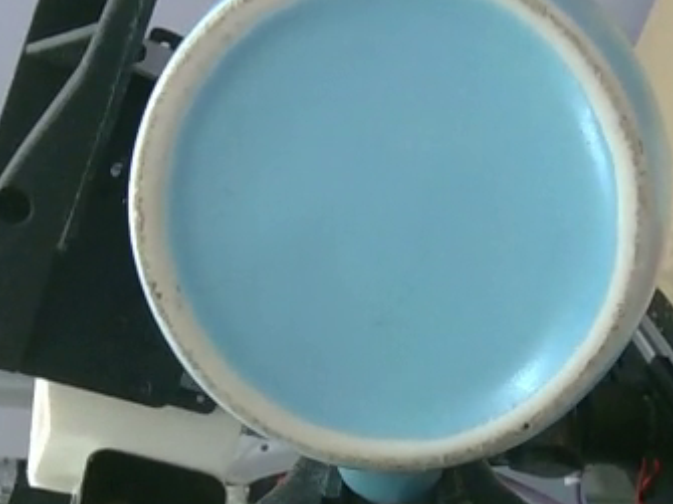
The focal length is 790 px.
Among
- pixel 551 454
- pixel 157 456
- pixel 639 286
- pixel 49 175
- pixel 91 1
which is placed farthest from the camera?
pixel 551 454

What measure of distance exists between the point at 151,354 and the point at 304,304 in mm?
130

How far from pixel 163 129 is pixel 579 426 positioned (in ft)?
1.66

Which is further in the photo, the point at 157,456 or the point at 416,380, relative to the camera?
the point at 157,456

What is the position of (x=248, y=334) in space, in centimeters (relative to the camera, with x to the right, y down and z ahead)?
(-1.0, 1.0, 9.1)

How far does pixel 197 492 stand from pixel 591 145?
18.0cm

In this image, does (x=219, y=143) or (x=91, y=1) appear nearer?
(x=219, y=143)

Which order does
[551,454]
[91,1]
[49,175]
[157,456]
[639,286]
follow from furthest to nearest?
1. [551,454]
2. [157,456]
3. [91,1]
4. [49,175]
5. [639,286]

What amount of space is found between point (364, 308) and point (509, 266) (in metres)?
0.02

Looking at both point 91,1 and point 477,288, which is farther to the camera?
point 91,1

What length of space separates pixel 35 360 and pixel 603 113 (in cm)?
16.3

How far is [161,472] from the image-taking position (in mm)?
226

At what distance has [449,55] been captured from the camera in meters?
0.09

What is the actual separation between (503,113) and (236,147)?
0.03m

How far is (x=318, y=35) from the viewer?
0.09 metres

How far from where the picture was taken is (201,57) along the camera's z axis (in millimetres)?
90

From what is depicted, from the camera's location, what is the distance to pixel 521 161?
8.5 cm

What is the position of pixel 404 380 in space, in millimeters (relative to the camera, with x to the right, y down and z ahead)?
(8, 15, 89)

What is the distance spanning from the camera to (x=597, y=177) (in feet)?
0.27

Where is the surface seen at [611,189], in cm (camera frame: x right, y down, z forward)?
(2.9, -0.7, 8.3)

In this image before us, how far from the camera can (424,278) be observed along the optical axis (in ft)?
0.29

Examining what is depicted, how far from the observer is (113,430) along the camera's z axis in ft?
0.73

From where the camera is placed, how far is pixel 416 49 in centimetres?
8.6
